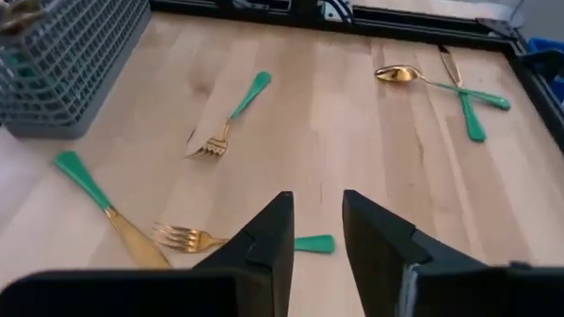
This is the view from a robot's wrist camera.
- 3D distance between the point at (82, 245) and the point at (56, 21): 22.7 cm
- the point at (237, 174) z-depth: 34.9 cm
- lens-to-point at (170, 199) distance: 32.6 cm
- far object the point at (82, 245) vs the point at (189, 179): The point at (189, 179)
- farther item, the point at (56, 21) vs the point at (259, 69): The point at (259, 69)
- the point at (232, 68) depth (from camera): 47.1 cm
